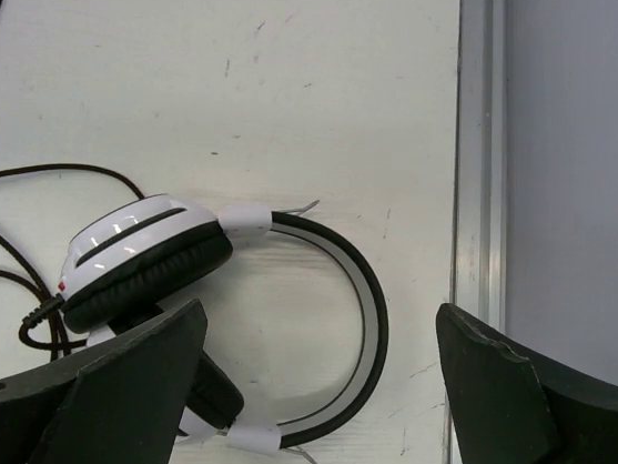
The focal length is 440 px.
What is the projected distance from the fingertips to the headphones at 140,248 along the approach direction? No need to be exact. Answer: approximately 7 centimetres
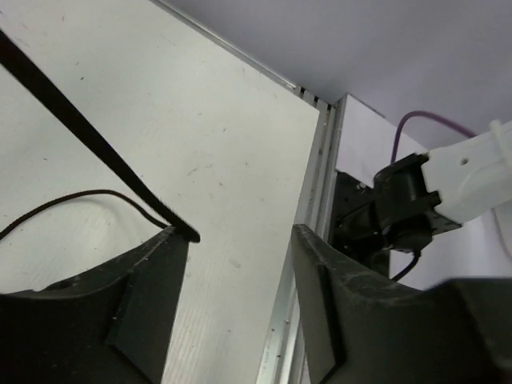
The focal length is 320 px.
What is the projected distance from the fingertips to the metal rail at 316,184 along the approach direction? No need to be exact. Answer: approximately 22 centimetres
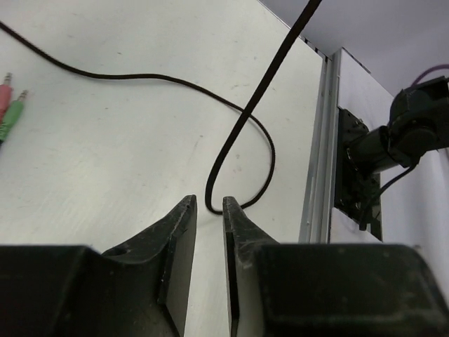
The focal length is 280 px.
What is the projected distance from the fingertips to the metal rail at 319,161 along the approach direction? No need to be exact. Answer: approximately 19 centimetres
